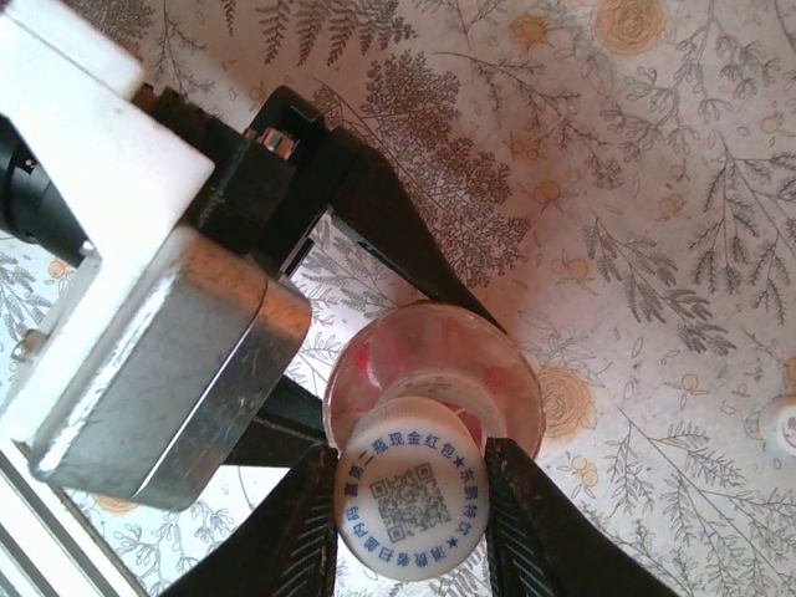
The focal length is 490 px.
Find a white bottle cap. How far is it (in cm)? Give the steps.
Pixel: (777, 416)
Edge pixels: (777, 398), (777, 449)
Size in the image = 449 - 398 = 51 px
True size: about 2.8 cm
Depth = focal length * true size / size in the image = 490 * 2.8 / 51 = 26.9 cm
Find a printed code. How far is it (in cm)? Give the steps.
Pixel: (411, 500)
Edge pixels: (381, 514), (440, 490)
Size in the image = sqrt((440 - 381)^2 + (514 - 490)^2) = 64 px
True size: about 1.1 cm
Depth = focal length * true size / size in the image = 490 * 1.1 / 64 = 8.4 cm
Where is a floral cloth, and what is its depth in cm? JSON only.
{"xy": [592, 154], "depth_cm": 27.2}
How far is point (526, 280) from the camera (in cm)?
27.5
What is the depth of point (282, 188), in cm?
7.5
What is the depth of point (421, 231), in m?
0.14
